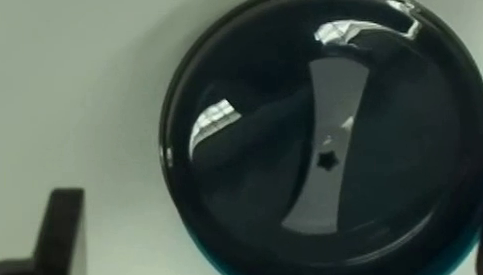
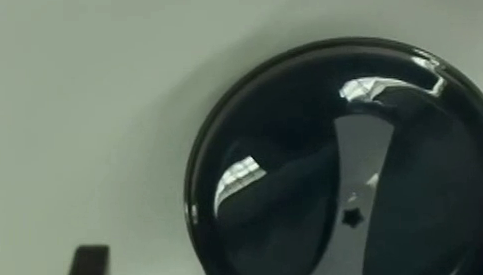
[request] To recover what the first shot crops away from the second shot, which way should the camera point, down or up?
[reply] up
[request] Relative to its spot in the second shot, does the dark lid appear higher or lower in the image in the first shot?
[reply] higher
